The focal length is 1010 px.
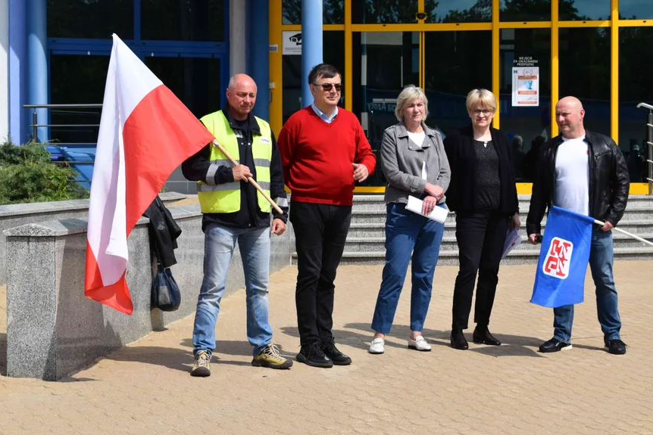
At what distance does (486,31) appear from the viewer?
47.9 feet

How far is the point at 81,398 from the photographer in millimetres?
5655

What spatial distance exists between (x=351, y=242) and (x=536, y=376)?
5.82m

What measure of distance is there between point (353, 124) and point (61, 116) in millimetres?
9301

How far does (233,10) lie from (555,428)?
11.4 meters

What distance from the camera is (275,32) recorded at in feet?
48.7

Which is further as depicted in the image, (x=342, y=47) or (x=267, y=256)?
(x=342, y=47)

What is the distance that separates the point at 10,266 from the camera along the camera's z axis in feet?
19.8

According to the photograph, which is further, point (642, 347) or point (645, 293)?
point (645, 293)

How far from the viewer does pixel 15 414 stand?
5311 millimetres

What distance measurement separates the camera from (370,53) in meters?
14.7

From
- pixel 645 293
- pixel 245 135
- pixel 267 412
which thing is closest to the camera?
pixel 267 412

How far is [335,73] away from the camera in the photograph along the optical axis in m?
6.44

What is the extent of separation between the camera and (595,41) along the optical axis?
569 inches

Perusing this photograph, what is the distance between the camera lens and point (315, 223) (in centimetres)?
648

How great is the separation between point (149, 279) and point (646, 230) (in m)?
7.20

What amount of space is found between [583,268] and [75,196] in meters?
6.57

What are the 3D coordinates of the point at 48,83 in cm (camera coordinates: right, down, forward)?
(-417, -202, 1516)

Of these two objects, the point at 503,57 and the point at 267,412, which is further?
the point at 503,57

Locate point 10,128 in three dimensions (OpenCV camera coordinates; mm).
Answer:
(-4578, -1298, 14652)

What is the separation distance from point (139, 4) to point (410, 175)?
9.74 m

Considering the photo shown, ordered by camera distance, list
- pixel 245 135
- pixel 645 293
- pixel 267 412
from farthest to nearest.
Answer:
pixel 645 293
pixel 245 135
pixel 267 412

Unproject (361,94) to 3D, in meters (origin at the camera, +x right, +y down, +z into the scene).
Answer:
(0.52, -1.81, 14.69)
